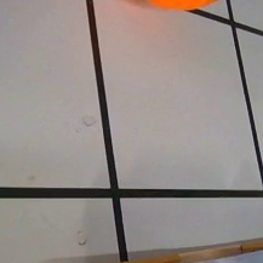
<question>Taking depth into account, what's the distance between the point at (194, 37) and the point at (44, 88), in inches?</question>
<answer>4.0 inches.</answer>
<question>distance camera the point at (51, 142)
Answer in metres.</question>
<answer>0.182 metres.</answer>
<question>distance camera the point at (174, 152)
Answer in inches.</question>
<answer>8.7 inches.</answer>
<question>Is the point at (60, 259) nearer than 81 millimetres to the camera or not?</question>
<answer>Nope.</answer>
